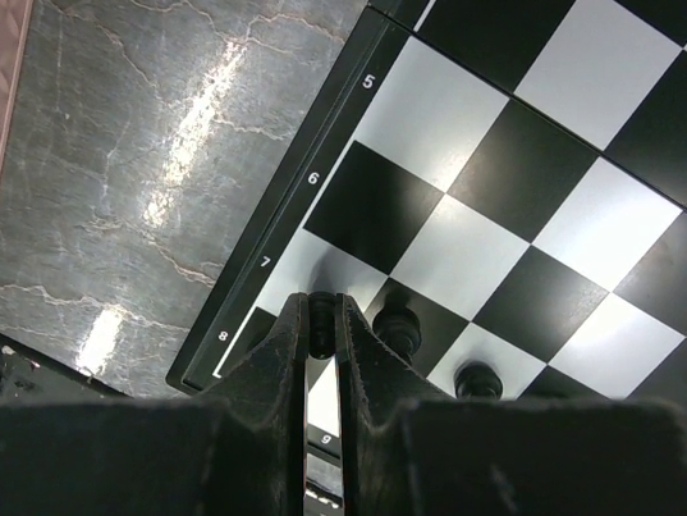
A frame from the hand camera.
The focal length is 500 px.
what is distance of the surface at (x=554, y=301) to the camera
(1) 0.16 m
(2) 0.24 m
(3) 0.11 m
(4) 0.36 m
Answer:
(1)
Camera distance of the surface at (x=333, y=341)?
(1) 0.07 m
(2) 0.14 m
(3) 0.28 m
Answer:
(2)
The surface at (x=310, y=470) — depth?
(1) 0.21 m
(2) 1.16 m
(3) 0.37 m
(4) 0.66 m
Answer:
(1)
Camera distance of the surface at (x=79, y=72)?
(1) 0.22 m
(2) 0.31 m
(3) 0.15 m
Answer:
(3)
